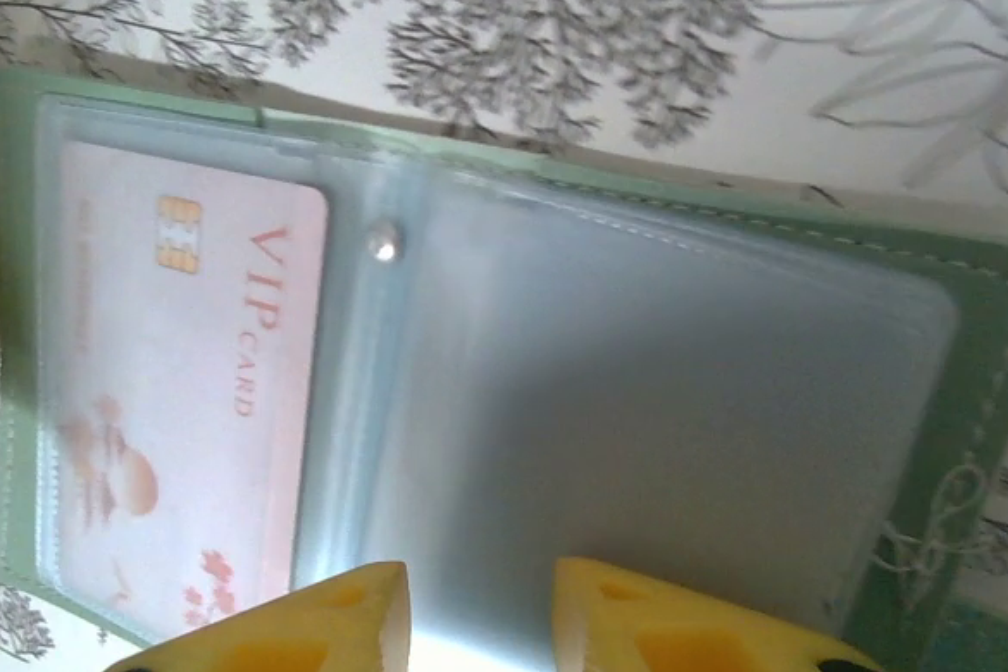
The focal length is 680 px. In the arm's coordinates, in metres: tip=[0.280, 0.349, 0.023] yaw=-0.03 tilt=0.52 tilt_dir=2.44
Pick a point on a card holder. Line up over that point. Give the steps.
Card holder: pixel (695, 386)
Spot straight below the gripper: (504, 564)
Gap right in the picture ≈ 0.027 m
Gap up in the picture ≈ 0.030 m
Picture right, in the arm's axes = (cos(yaw), sin(yaw)) = (cos(-0.03), sin(-0.03)) = (1.000, -0.030)
Picture up, in the arm's axes = (-sin(yaw), cos(yaw)) = (0.030, 1.000)
Move = gap right · picture right + gap up · picture up = 0.027 · (1.000, -0.030) + 0.030 · (0.030, 1.000) = (0.028, 0.029) m
Goal = tip + move = (0.280, 0.349) + (0.028, 0.029) = (0.308, 0.378) m
Distance to move = √(0.028² + 0.029²) = 0.040 m
Lined up before the move (within 0.02 m)? 0.040 ≥ 0.02, so no
